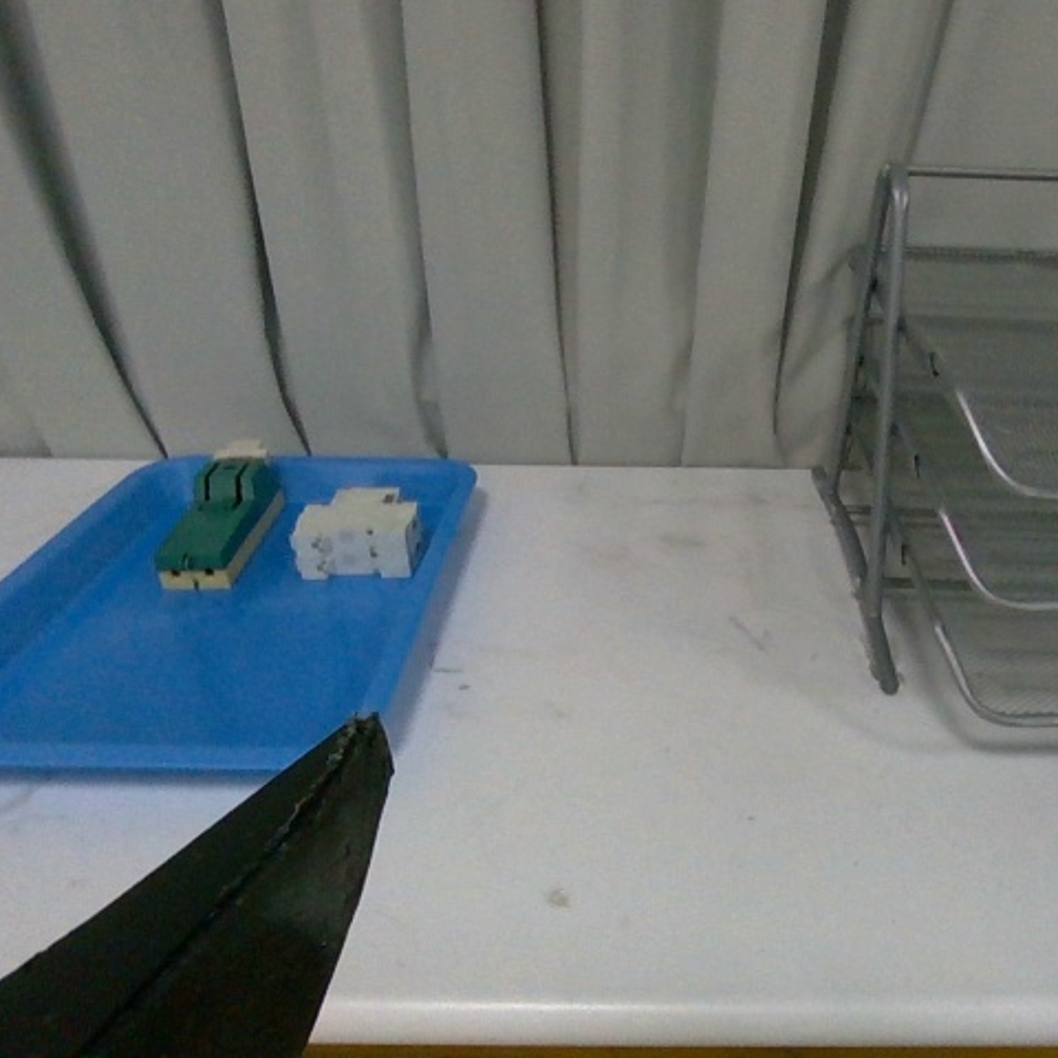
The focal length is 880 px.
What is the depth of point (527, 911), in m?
0.379
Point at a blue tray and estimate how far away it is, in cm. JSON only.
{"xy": [80, 662], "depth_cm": 52.5}
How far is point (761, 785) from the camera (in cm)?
44.6
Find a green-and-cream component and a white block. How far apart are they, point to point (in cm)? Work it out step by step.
Green-and-cream component: at (217, 523), depth ≈ 61.1 cm
White block: at (360, 538), depth ≈ 59.1 cm
Offset across the image ≈ 10.8 cm
Depth offset = 61.1 − 59.1 = 2.0 cm
Distance = √(offset across the image² + depth offset²) = √(10.8² + 2.0²) = 11.0 cm
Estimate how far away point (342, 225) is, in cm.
62.9
